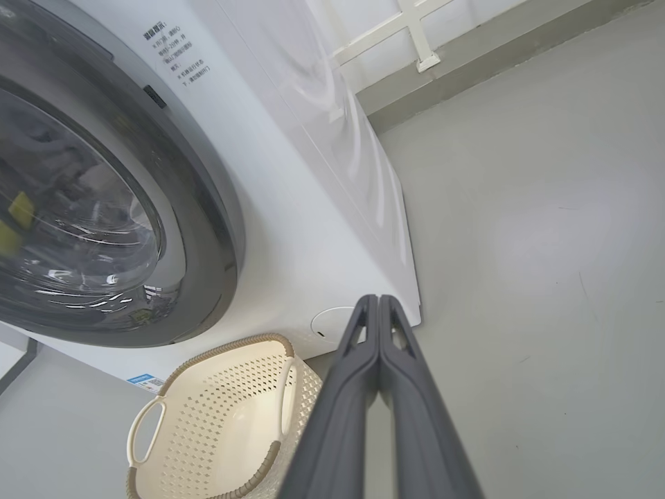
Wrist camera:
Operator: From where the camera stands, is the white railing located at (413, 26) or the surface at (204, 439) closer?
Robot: That's the surface at (204, 439).
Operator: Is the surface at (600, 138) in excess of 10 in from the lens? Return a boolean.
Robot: True
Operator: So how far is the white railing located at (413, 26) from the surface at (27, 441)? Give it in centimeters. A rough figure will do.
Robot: Straight line: 157 cm.
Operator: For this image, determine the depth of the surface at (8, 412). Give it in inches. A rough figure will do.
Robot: About 47 in from the camera.
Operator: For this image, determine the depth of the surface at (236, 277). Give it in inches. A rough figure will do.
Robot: 15 in or so.
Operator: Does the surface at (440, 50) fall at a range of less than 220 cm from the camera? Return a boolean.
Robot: True
